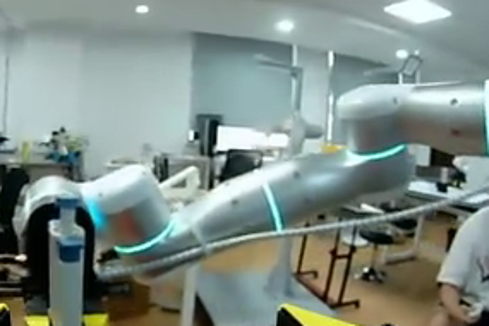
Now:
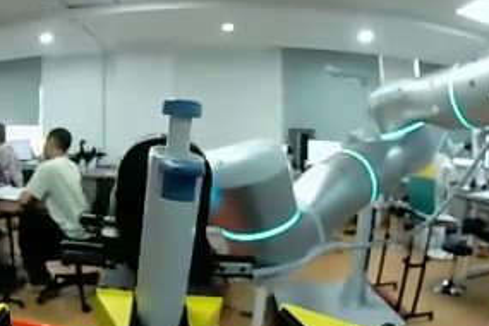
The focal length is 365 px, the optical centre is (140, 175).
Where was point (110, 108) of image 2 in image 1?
[12, 90]
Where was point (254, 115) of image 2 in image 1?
[162, 102]
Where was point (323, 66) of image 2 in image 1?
[235, 53]
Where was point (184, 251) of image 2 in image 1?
moved
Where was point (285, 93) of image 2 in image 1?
[195, 78]
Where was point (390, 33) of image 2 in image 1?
[310, 25]
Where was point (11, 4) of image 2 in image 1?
out of view
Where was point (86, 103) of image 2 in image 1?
out of view
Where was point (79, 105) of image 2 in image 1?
out of view
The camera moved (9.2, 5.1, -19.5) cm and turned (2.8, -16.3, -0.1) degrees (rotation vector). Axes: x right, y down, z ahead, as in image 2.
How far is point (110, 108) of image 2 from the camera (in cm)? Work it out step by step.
Match in image 1: (12, 90)
Lens distortion: too large to triangulate
Depth: about 533.6 cm
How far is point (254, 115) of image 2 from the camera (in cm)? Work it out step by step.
Match in image 1: (162, 102)
Lens distortion: too large to triangulate
Depth: about 508.6 cm
